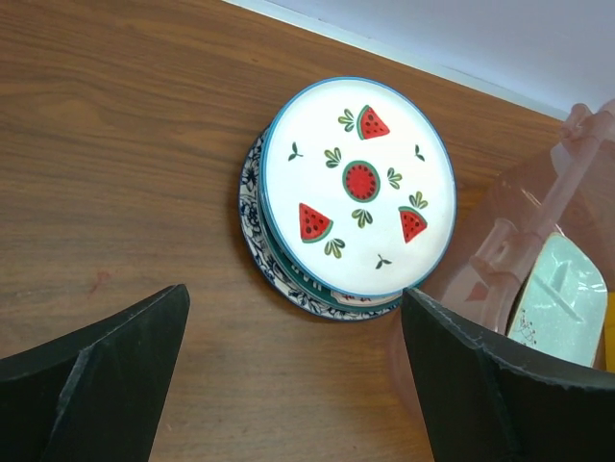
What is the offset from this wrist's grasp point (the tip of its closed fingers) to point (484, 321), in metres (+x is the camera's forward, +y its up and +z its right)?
(0.087, -0.031, 0.116)

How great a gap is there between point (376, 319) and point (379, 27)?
1.154ft

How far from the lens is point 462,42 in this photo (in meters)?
0.486

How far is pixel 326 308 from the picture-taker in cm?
33.7

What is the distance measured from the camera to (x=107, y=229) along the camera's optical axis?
0.297 m

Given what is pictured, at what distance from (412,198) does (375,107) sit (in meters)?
0.098

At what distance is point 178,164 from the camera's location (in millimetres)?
330

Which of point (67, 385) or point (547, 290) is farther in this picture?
point (547, 290)

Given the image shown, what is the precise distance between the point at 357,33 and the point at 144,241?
0.358 metres

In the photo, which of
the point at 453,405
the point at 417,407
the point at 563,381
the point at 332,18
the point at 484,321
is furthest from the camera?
the point at 332,18

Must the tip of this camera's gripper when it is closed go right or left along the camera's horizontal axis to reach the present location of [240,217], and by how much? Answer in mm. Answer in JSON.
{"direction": "left", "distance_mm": 54}

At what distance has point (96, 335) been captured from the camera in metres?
0.092

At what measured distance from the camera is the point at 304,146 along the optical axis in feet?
1.089

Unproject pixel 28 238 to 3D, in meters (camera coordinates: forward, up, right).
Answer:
(0.274, -0.003, -0.211)

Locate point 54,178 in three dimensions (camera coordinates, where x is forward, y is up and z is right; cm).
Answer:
(28.9, 4.3, -20.2)

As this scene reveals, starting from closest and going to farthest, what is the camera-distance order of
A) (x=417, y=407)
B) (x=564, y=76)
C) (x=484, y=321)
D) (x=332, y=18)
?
1. (x=484, y=321)
2. (x=417, y=407)
3. (x=332, y=18)
4. (x=564, y=76)

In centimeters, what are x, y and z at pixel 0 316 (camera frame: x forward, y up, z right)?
(25.8, -5.7, -21.8)

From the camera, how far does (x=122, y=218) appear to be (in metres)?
0.303

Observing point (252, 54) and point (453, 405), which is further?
point (252, 54)

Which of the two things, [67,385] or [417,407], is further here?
[417,407]

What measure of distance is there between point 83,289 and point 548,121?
651mm

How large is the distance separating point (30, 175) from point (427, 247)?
0.346 meters

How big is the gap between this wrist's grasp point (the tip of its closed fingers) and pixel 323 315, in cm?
18.6

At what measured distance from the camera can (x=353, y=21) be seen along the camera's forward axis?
1.479 ft

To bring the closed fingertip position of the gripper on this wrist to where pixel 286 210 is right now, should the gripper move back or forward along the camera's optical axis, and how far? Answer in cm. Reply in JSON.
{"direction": "forward", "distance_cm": 16.9}

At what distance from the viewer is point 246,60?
380 millimetres

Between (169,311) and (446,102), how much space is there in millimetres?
467
